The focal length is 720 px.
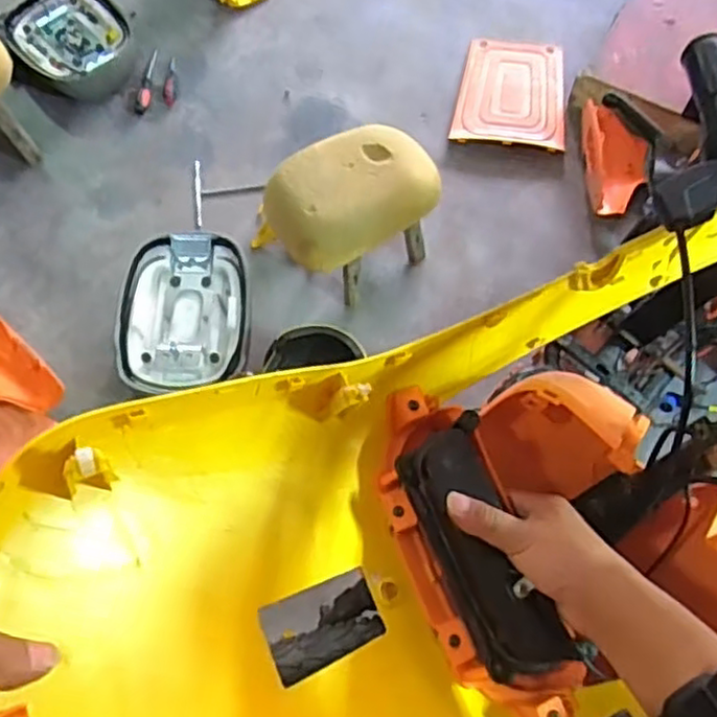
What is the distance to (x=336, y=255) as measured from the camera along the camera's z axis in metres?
1.399

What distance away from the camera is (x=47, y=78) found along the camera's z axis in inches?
70.64

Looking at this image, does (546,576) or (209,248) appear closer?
(546,576)

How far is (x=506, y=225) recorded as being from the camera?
1708 millimetres

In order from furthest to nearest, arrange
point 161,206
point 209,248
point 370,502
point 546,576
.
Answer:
point 161,206, point 209,248, point 370,502, point 546,576

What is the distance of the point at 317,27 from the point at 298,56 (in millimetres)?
112

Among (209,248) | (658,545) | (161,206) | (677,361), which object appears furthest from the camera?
(161,206)

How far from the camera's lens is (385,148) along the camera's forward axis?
1.419 metres

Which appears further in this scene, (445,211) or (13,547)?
(445,211)

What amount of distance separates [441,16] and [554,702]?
1.798 m

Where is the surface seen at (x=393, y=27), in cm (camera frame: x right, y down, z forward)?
(9.3, -87.8, 191.2)

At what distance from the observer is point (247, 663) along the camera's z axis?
0.425 meters

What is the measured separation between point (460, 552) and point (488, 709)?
0.364ft

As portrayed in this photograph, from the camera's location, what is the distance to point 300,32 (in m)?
1.919

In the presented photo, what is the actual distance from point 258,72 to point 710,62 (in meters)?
1.486

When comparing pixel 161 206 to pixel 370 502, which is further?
pixel 161 206

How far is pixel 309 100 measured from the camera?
6.000 feet

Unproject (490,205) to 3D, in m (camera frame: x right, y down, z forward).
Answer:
(0.318, -0.369, 1.734)

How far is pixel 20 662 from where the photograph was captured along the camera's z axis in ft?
1.010

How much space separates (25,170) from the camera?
1.798 m

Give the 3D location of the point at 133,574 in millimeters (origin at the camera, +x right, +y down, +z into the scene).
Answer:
(-124, 119, 396)

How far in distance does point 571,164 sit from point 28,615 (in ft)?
5.335

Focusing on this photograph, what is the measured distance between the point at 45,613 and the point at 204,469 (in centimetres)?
12.3
